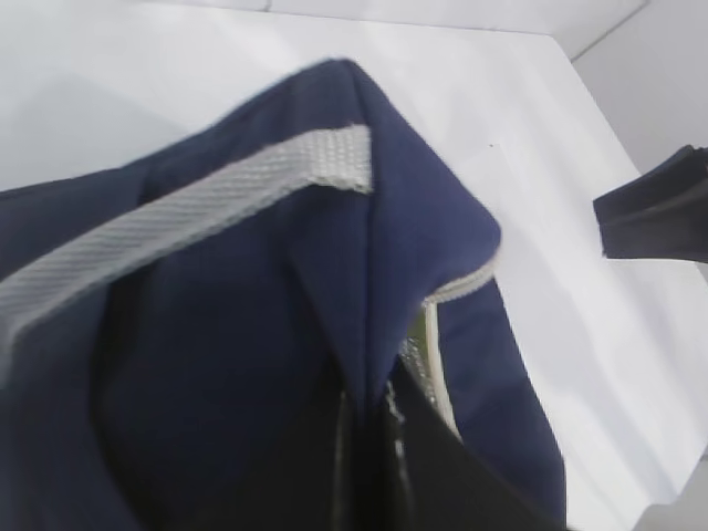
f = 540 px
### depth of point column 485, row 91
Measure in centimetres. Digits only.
72.3

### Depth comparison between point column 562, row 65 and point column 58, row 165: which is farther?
point column 562, row 65

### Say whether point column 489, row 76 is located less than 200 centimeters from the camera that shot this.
Yes.

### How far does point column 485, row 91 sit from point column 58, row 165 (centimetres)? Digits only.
55.0

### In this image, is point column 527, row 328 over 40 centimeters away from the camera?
Yes.

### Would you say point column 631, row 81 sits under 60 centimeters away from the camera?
No.

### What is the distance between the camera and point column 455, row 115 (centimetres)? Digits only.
65.2

